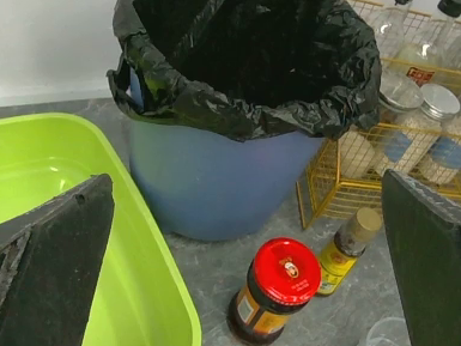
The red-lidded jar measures 5.7 centimeters across.
